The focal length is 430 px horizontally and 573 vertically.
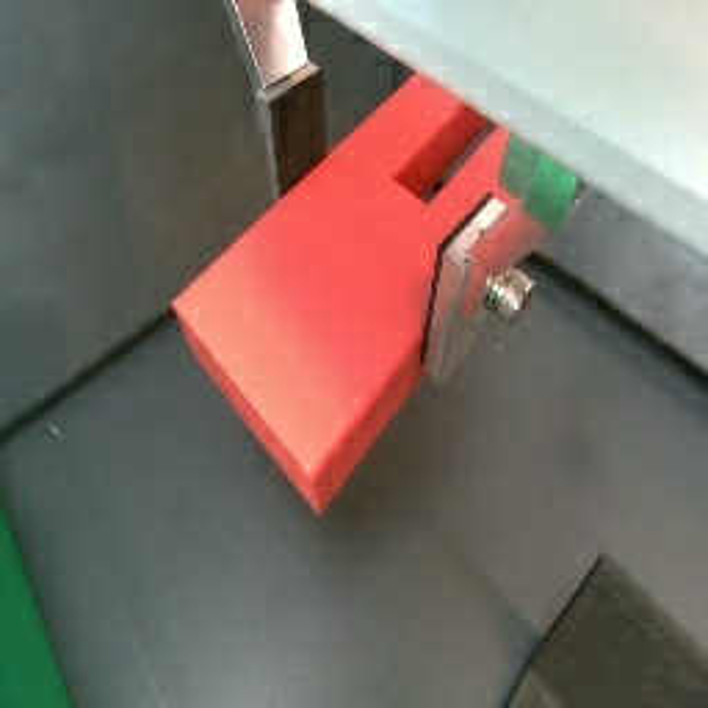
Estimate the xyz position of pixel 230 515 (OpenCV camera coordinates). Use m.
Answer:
(-0.050, 0.053, 0.187)

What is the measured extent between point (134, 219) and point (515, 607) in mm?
225

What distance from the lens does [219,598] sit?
17.0 cm

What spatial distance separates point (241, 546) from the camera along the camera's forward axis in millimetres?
180

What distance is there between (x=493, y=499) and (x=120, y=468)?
0.170 metres

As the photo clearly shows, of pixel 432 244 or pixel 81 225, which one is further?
pixel 81 225

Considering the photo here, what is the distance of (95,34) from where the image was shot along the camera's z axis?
0.212m

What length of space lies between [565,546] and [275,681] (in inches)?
4.90

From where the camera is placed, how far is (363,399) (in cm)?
12.2

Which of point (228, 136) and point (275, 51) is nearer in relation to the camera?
point (275, 51)

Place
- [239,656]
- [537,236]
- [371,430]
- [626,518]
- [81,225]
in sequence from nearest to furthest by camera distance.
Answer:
[537,236] → [371,430] → [239,656] → [626,518] → [81,225]

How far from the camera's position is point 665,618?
134 mm

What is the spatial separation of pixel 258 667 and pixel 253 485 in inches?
2.21

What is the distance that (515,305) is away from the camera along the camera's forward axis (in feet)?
0.362

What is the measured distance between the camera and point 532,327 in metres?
0.239

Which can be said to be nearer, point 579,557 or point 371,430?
point 371,430

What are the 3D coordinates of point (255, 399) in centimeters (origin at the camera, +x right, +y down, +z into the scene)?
(-2.6, 1.0, 12.3)

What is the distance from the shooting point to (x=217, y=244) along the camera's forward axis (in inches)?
9.65

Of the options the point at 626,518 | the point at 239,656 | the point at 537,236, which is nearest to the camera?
the point at 537,236

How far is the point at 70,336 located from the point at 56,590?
0.089m

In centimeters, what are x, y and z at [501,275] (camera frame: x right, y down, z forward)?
(4.0, -1.5, 11.2)

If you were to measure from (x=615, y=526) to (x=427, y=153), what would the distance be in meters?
0.144

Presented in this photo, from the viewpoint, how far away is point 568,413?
0.212 metres
